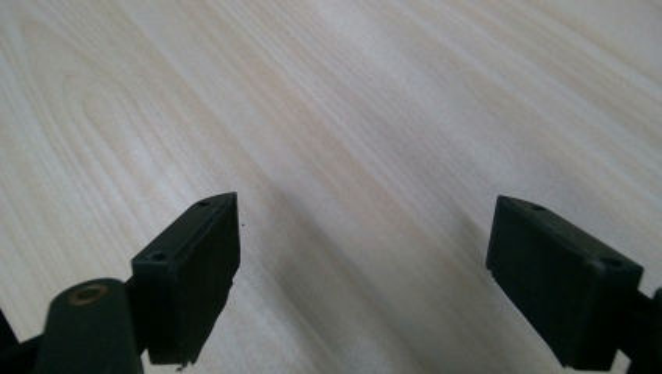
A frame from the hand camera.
The camera sees the point at (222, 329) at a depth of 12cm.
From the lens, the point at (434, 173) is about 12cm away.
Measured from the camera, the point at (631, 141) is 11cm away.
The camera sees the point at (208, 94) at a depth of 13cm.
Of the point at (542, 222) and the point at (339, 352), the camera is closer to the point at (542, 222).
From the lens, the point at (359, 346) is about 11cm away.
